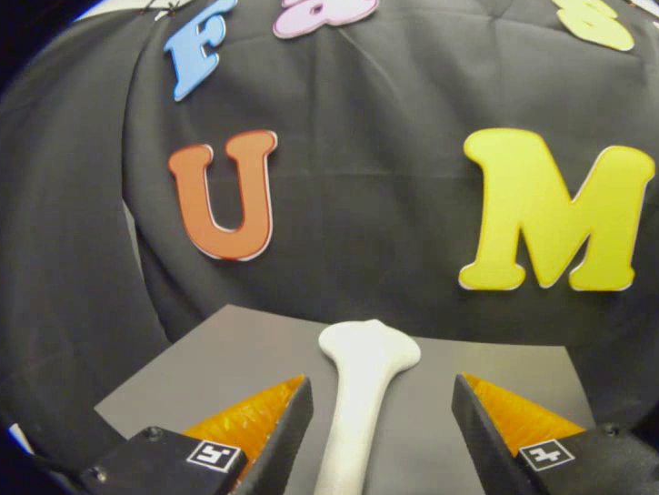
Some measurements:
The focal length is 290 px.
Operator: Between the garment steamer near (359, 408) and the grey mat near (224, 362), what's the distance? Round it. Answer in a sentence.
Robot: I'd say 19 cm.
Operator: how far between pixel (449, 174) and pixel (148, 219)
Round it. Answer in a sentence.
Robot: That's roughly 70 cm.
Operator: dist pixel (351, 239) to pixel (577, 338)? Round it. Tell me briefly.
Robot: Close to 49 cm.
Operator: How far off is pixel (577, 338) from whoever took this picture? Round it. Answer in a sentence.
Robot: The camera is 38 cm from pixel (577, 338).
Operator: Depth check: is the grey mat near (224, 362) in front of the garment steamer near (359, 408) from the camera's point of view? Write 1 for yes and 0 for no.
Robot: 0
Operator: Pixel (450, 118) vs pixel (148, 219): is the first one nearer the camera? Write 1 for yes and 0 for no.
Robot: 1
